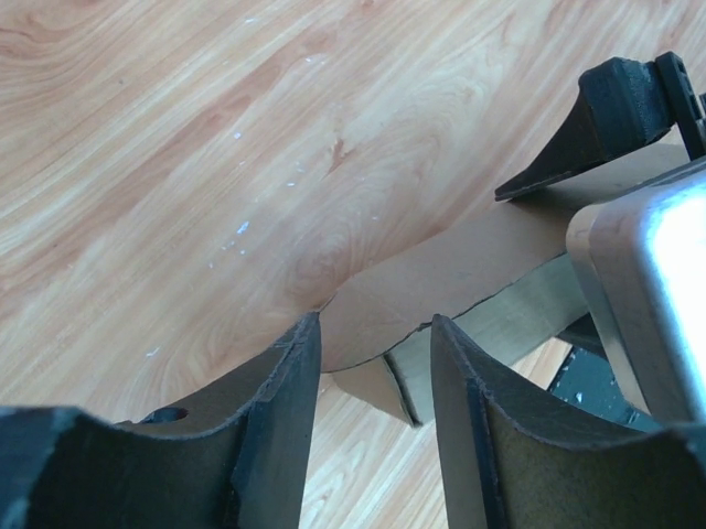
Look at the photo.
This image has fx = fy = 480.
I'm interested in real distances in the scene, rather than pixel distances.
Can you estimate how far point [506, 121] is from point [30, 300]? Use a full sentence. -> The actual distance between point [30, 300] and point [506, 121] is close to 30.7 centimeters.
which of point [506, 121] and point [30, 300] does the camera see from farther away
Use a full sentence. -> Of the two, point [506, 121] and point [30, 300], the farther is point [506, 121].
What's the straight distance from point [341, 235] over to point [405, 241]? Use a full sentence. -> The distance separating point [341, 235] and point [405, 241] is roughly 4.1 centimeters.
